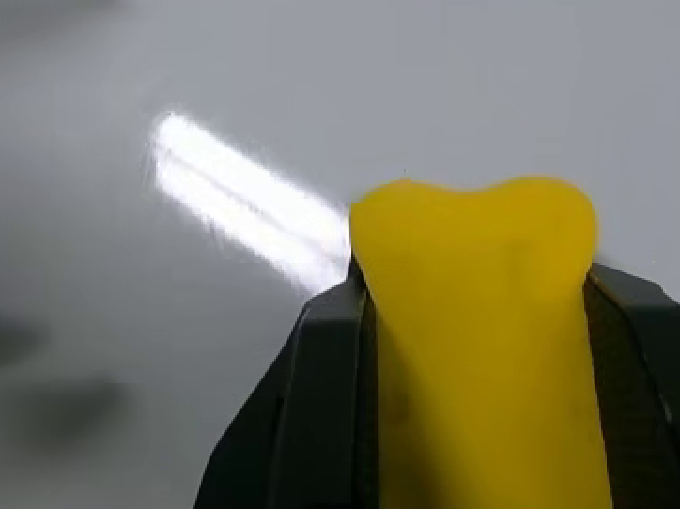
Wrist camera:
**Which sits in front relative to the camera, pixel 632,293 or pixel 113,143? Format: JSON**
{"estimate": "pixel 632,293"}

**Estimate how far from the lens pixel 134,224 is. Give it in centimetres. Format: JSON**
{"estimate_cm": 13.3}

**Work out how far pixel 59,365 is from the camera's viewpoint. Give it in centimetres. Format: JSON**
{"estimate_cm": 12.5}

**What's the camera depth reading for pixel 130,376 in centimetres? Format: JSON**
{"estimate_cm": 12.2}

